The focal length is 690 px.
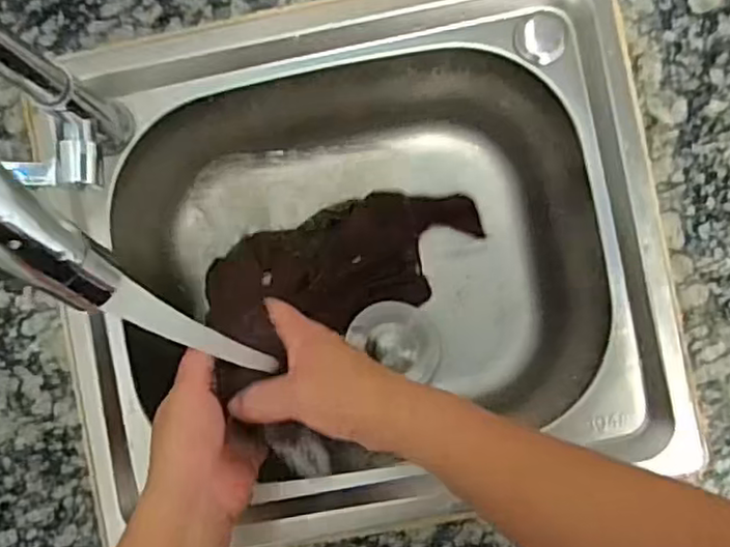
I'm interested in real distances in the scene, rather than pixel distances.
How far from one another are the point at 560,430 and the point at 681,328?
0.107 metres

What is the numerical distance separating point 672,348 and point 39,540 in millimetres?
460

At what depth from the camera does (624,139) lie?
19.02 inches

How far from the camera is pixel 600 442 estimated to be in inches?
19.12

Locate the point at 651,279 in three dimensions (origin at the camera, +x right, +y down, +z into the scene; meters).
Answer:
(0.194, 0.005, 0.475)

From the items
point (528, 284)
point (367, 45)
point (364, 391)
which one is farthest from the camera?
point (528, 284)

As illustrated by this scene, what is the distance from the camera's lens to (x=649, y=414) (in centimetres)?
47.8

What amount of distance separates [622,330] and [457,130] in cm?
23.3

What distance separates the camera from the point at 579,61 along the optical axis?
49.7cm

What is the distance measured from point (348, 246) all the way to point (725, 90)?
1.014 feet

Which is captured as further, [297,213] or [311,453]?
[297,213]

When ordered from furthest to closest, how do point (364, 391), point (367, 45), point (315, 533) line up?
1. point (367, 45)
2. point (315, 533)
3. point (364, 391)

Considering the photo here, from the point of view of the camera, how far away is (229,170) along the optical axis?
24.59 inches

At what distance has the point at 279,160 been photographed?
0.629m

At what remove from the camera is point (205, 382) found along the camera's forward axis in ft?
1.344

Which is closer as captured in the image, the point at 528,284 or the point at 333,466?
the point at 333,466

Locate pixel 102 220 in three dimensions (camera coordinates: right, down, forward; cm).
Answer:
(-19.3, -3.9, 50.0)

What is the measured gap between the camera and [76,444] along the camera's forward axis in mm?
473

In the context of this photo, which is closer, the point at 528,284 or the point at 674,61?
the point at 674,61

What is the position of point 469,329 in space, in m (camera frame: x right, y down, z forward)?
(0.093, 0.052, 0.620)

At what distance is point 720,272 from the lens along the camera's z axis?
0.477 meters

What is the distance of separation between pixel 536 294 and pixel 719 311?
15.4 centimetres

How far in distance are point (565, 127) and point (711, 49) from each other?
104 millimetres
